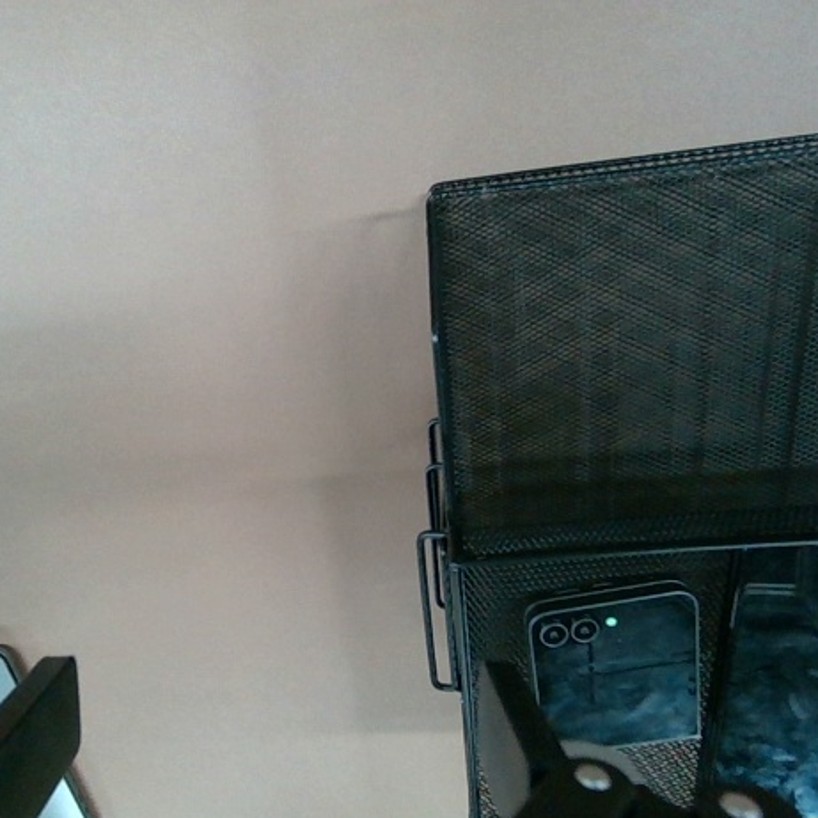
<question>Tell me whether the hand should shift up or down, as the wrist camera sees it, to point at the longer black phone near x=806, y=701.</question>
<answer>down</answer>
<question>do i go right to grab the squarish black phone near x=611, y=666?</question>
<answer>yes</answer>
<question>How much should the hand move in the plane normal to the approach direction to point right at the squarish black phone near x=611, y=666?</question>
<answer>136 mm right and 61 mm down</answer>
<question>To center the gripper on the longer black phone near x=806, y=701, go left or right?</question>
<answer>right</answer>
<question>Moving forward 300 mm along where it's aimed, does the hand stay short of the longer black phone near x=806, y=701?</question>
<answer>no</answer>
